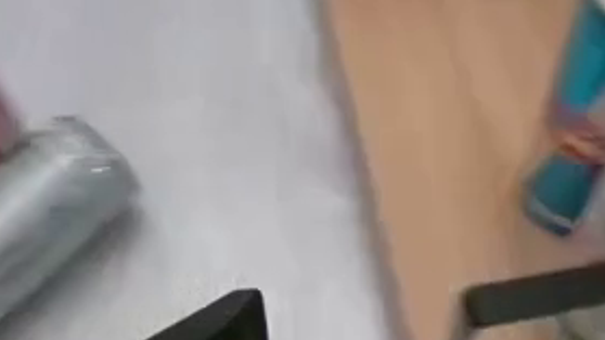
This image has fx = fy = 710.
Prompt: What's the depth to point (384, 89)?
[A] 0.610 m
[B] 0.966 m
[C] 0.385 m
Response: [C] 0.385 m

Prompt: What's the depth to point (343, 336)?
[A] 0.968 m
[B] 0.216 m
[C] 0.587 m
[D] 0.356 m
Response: [D] 0.356 m

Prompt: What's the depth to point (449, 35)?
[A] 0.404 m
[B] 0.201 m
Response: [A] 0.404 m

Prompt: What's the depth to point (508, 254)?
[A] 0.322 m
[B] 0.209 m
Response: [A] 0.322 m

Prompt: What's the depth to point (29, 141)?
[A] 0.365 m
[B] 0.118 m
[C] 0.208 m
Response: [A] 0.365 m

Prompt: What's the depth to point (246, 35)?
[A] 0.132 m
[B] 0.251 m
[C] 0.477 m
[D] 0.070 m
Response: [C] 0.477 m

